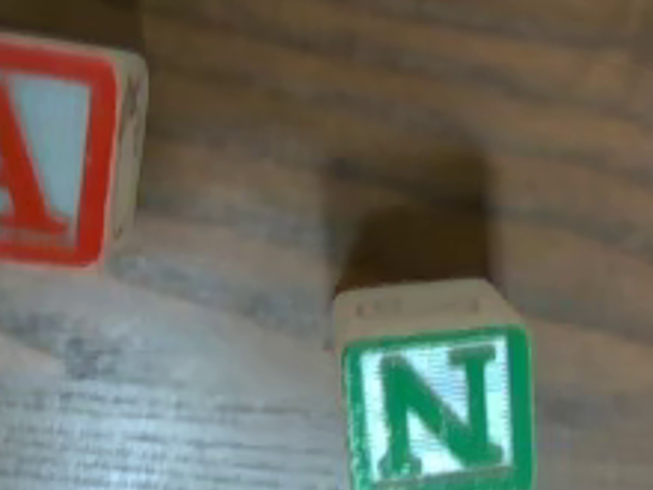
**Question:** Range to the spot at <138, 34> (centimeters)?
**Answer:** Somewhere near 16.5 cm.

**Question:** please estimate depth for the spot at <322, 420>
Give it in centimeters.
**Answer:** It's 17.9 cm away.

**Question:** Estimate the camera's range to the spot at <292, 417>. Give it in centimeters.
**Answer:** Close to 17.9 cm.

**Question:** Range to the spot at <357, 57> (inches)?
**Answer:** Roughly 6.6 in.

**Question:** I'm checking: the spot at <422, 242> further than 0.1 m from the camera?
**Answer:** yes

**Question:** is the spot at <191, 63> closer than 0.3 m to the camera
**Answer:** yes

